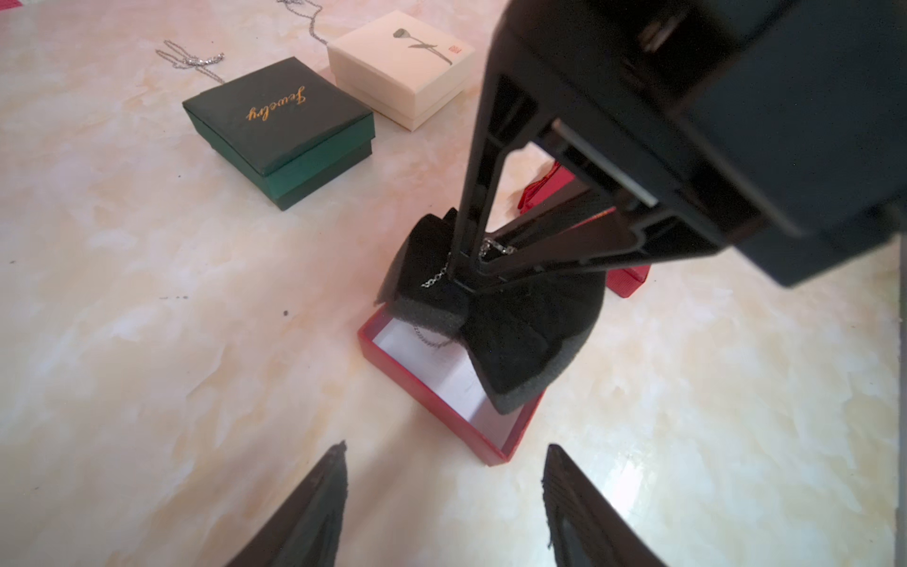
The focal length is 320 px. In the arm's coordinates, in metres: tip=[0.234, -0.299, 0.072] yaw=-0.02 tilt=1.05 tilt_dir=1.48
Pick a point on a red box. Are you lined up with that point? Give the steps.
Red box: at (496, 426)
Spot straight below the gripper: (432, 470)
Offset right in the image ≈ 0.031 m
Offset up in the image ≈ 0.017 m
Image right, in the arm's axes = (cos(yaw), sin(yaw)) = (cos(-0.02), sin(-0.02)) = (1.000, -0.020)
Image up, in the arm's axes = (-sin(yaw), cos(yaw)) = (0.020, 1.000)
Move = offset right × image right + offset up × image up = 0.031 × (1.000, -0.020) + 0.017 × (0.020, 1.000) = (0.031, 0.016) m
Goal = tip + move = (0.234, -0.299) + (0.031, 0.016) = (0.265, -0.283) m
Distance to move = √(0.031² + 0.016²) = 0.035 m
Lined up (within 0.02 m)? 0.035 ≥ 0.02, so no
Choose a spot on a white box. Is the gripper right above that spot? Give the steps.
White box: at (401, 65)
Spot straight below the gripper: (432, 470)
Offset right in the image ≈ -0.032 m
Offset up in the image ≈ 0.252 m
Image right, in the arm's axes = (cos(yaw), sin(yaw)) = (cos(-0.02), sin(-0.02)) = (1.000, -0.020)
Image up, in the arm's axes = (-sin(yaw), cos(yaw)) = (0.020, 1.000)
Move = offset right × image right + offset up × image up = -0.032 × (1.000, -0.020) + 0.252 × (0.020, 1.000) = (-0.027, 0.253) m
Goal = tip + move = (0.234, -0.299) + (-0.027, 0.253) = (0.207, -0.046) m
Distance to move = √((-0.027)² + 0.253²) = 0.254 m
Lined up (within 0.02 m)? 0.254 ≥ 0.02, so no
